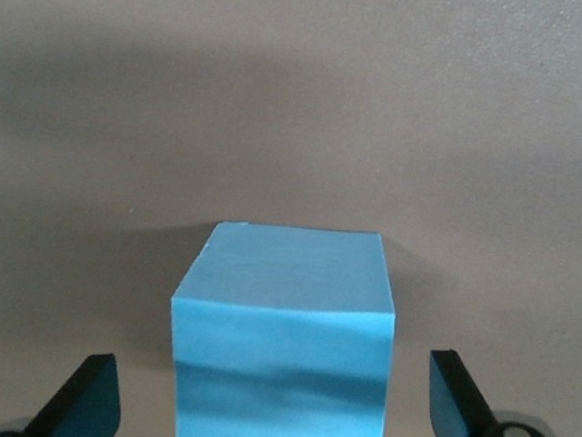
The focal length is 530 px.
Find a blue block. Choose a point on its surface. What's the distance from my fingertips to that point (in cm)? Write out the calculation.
Where the fingertips would meet: pixel (275, 365), depth: about 16.4 cm
Blue block: pixel (284, 313), depth: about 13.2 cm
Ahead = object depth - fingertip depth = 13.2 - 16.4 = -3.2 cm
Right of the fingertips: about 0.4 cm
Down from the fingertips: about -2.5 cm
Total distance = sqrt(ahead^2 + right^2 + down^2) = sqrt((-3.2)^2 + 0.4^2 + (-2.5)^2) = 4.1 cm
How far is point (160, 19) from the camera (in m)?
0.178
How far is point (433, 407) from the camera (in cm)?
14.8
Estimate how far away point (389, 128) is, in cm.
18.4
